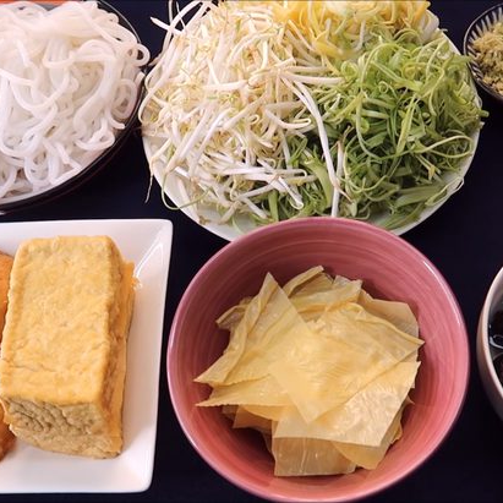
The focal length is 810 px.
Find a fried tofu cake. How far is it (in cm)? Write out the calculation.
Pixel: (67, 344)
Endpoints: (63, 452), (70, 236)
Apparent size = √((70 − 63)² + (452 − 236)²) = 216 px
Real size ≈ 11.2 cm
Depth = focal length × real size ÷ apparent size = 810 × 11.2 ÷ 216 = 42.0 cm
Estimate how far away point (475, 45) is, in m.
0.56
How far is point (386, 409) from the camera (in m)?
0.39
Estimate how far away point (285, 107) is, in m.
0.49
